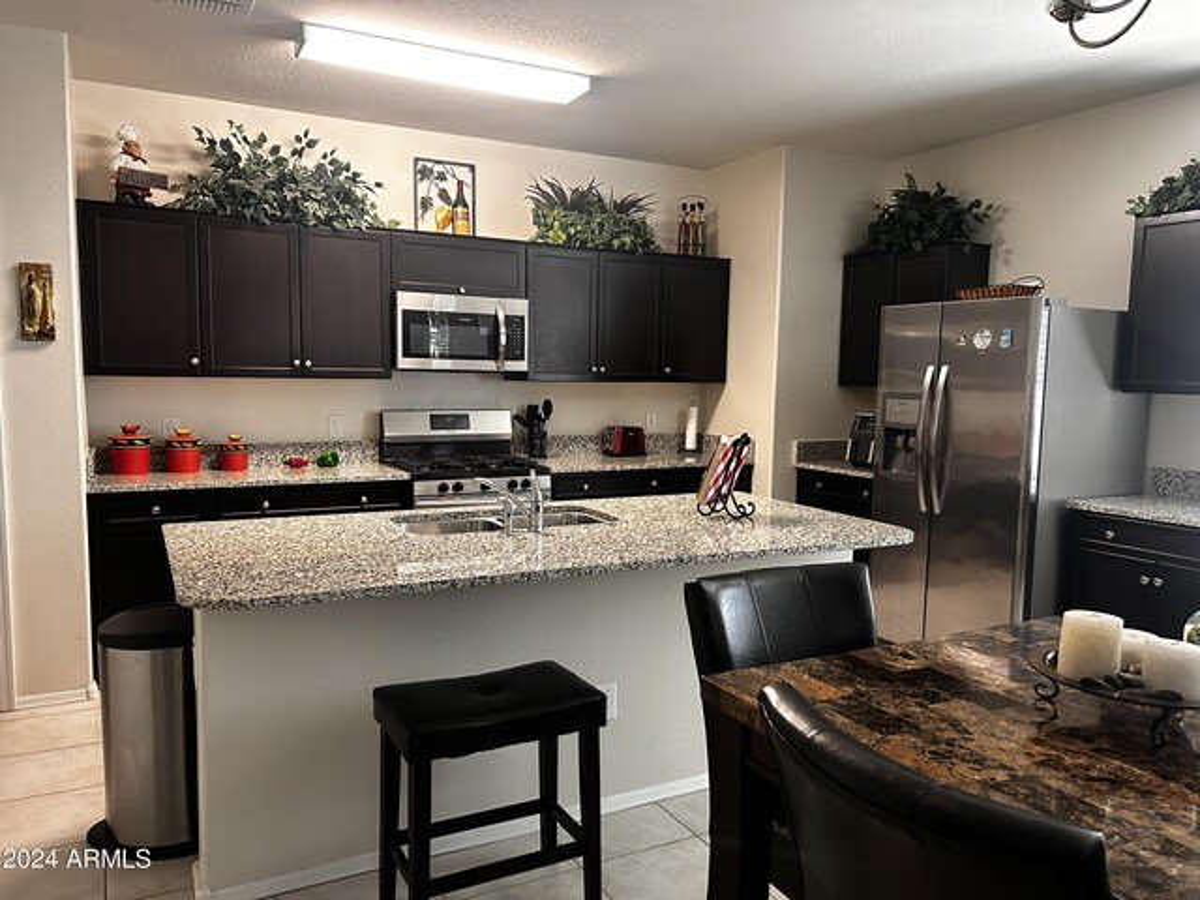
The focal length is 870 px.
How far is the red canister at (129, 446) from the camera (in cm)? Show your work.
Endpoints: (129, 423), (129, 476)
Real size ≈ 24.9 cm
Size in pixels = 476 - 423 = 53 px
Distance from the camera = focal length × real size / size in pixels = 870 × 24.9 / 53 = 408.7 cm
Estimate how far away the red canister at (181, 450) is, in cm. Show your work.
Endpoints: (183, 427), (183, 474)
Real size ≈ 22.6 cm
Size in pixels = 474 - 427 = 47 px
Distance from the camera = focal length × real size / size in pixels = 870 × 22.6 / 47 = 418.3 cm
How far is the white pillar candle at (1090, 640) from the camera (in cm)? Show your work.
Endpoints: (1090, 610), (1090, 678)
Real size ≈ 11.7 cm
Size in pixels = 678 - 610 = 68 px
Distance from the camera = focal length × real size / size in pixels = 870 × 11.7 / 68 = 149.7 cm
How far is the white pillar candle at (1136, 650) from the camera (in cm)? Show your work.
Endpoints: (1136, 629), (1136, 673)
Real size ≈ 7.9 cm
Size in pixels = 673 - 629 = 44 px
Distance from the camera = focal length × real size / size in pixels = 870 × 7.9 / 44 = 156.2 cm
